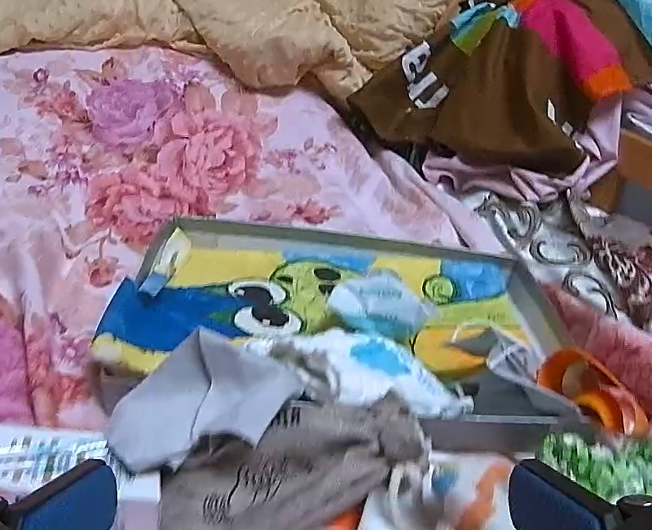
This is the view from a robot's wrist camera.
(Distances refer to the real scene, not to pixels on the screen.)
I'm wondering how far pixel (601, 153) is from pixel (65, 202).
Looks like 65.8 cm.
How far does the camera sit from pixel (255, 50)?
79.8 cm, roughly.
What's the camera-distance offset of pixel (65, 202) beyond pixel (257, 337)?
13.7 cm farther.
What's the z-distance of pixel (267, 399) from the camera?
The camera is 29.4 cm from pixel (267, 399).
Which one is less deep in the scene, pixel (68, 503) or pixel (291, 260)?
Pixel (68, 503) is the nearer one.
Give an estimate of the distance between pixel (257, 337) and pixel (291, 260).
About 13.3 cm, straight-line.
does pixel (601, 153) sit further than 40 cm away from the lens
yep
